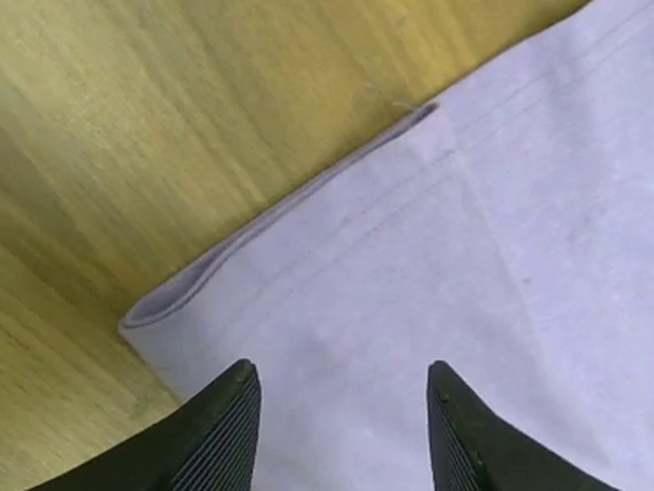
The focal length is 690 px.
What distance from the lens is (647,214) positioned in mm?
255

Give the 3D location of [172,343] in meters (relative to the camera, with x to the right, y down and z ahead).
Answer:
(-0.040, 0.026, 0.180)

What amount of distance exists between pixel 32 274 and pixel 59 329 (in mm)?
15

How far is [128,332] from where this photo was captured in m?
0.176

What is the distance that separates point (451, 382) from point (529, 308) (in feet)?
0.385

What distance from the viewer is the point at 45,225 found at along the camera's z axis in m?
0.167

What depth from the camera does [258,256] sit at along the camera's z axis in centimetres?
18.8

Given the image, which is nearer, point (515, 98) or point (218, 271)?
point (218, 271)

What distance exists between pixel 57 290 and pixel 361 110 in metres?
0.094

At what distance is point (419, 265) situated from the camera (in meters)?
0.210

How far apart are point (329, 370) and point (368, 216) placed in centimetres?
4.6

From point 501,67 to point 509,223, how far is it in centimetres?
4.9

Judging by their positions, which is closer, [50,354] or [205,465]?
[205,465]

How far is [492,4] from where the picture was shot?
0.698ft

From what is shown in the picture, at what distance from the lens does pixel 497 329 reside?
229 mm

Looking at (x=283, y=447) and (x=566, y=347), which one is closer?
(x=283, y=447)

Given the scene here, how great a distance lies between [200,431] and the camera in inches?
4.01

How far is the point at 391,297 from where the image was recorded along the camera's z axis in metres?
0.207

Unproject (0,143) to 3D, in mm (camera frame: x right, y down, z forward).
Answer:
(-73, -23, 161)

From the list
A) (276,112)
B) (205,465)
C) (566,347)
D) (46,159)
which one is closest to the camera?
(205,465)

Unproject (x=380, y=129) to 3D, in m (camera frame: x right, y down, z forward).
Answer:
(0.016, -0.033, 0.201)

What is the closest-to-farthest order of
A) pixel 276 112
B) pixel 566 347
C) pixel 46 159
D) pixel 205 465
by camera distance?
pixel 205 465
pixel 46 159
pixel 276 112
pixel 566 347
